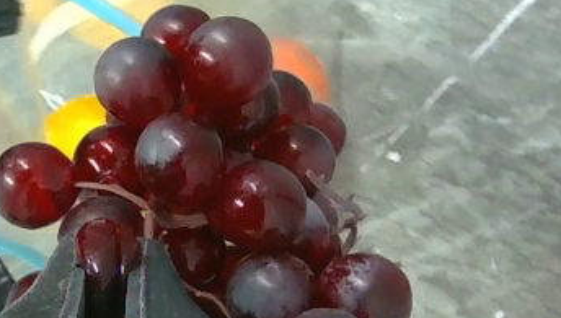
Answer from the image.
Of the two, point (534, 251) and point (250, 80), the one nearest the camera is point (250, 80).
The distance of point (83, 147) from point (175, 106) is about two centimetres.
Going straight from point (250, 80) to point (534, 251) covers thirty-one centimetres.
